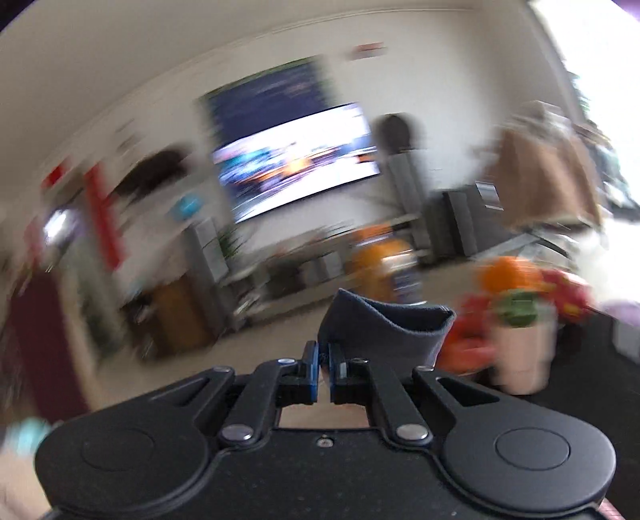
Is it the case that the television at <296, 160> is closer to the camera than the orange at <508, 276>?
No.

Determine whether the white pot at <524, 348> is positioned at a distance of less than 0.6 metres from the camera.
Yes.

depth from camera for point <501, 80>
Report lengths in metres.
2.25 metres.

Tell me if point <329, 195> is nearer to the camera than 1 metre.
No.

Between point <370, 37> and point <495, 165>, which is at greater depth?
Point <370, 37>.

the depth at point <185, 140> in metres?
2.28 metres.

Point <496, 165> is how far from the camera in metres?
1.33 metres.

